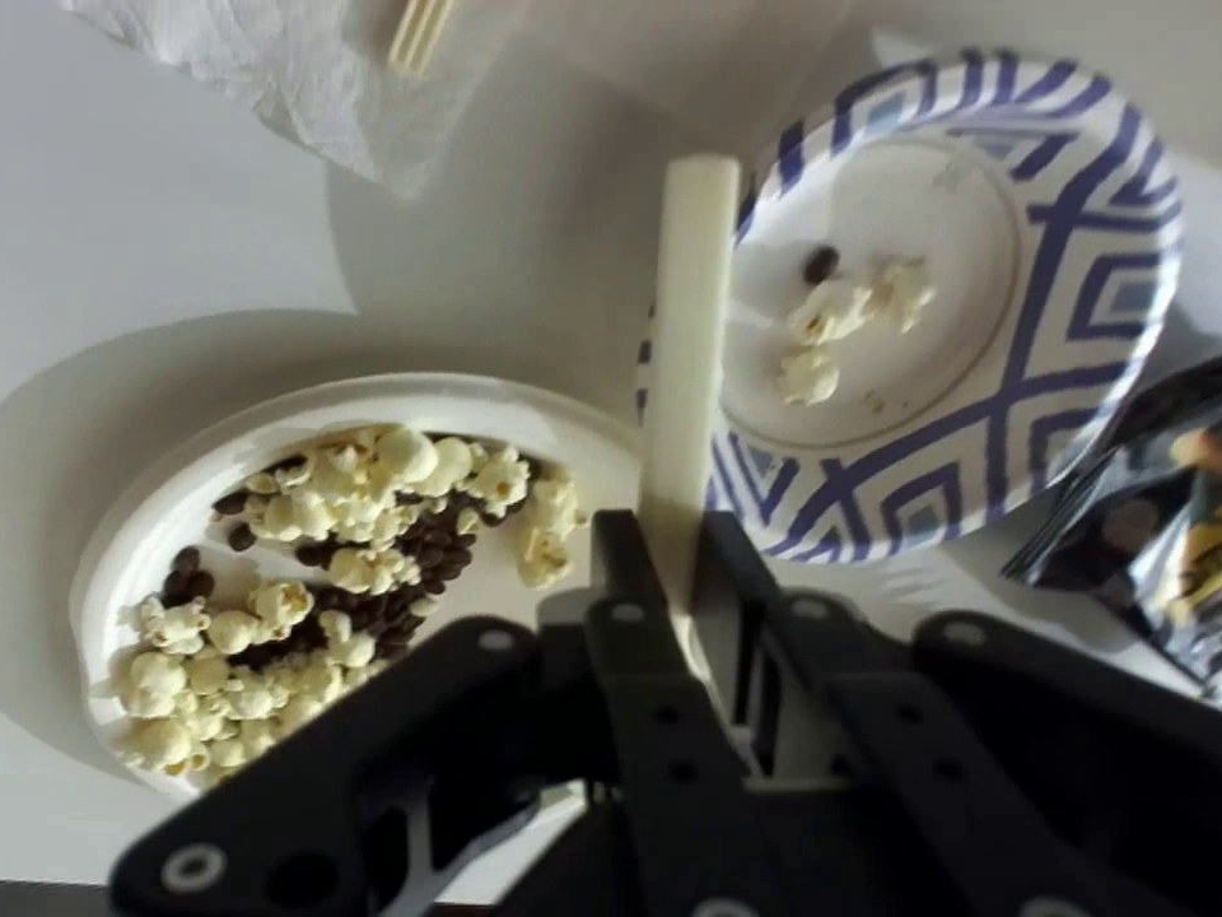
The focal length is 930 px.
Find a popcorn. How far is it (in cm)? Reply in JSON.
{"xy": [169, 625], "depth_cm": 29.8}
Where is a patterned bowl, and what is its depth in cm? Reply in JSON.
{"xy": [979, 163], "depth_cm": 26.0}
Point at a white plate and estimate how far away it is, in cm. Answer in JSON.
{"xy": [475, 405], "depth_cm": 26.4}
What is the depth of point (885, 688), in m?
0.102
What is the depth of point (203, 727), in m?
0.319
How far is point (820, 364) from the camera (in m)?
0.282
